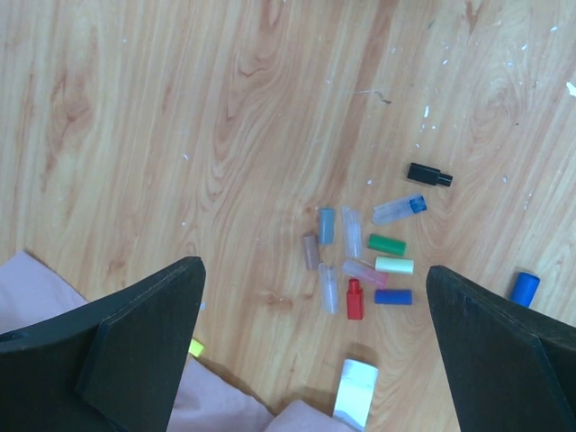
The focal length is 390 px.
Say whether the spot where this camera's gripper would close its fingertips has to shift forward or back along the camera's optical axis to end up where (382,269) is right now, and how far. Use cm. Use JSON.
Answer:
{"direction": "forward", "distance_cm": 16.9}

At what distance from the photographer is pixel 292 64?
327 millimetres

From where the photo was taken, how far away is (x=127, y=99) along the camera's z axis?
388 millimetres

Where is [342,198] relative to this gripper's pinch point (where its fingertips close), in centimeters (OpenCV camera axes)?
(3.7, -3.5, 17.9)

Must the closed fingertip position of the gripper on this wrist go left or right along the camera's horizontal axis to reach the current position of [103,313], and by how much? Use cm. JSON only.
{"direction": "left", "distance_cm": 5.3}

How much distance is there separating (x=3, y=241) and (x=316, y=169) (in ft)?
1.273

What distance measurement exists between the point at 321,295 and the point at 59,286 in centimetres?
30.3

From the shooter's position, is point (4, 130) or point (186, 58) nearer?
point (186, 58)

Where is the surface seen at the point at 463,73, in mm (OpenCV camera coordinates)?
(132, -108, 284)

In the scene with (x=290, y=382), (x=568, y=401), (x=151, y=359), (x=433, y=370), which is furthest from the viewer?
(x=290, y=382)

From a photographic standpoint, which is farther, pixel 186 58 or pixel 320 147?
pixel 186 58

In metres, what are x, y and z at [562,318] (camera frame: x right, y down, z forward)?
(0.211, 0.078, 0.281)

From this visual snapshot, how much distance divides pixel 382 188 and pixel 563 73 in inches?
6.00

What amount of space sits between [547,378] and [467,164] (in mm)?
252

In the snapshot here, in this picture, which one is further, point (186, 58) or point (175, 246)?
point (175, 246)

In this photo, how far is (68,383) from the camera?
7.3 cm

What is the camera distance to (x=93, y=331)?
82 millimetres

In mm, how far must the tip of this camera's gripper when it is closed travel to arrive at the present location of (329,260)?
193

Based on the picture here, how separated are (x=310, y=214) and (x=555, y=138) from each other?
0.647 ft

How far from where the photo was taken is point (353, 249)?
1.064 feet

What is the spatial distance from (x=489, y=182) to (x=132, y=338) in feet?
0.906

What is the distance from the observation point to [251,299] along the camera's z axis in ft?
1.216

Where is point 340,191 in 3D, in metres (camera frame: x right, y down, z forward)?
(0.045, -0.021, 0.328)

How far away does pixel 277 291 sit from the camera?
36.0 cm

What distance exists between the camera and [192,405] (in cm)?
37.3

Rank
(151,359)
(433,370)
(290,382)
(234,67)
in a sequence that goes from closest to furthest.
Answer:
(151,359), (433,370), (234,67), (290,382)

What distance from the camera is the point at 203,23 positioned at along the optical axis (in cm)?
35.0
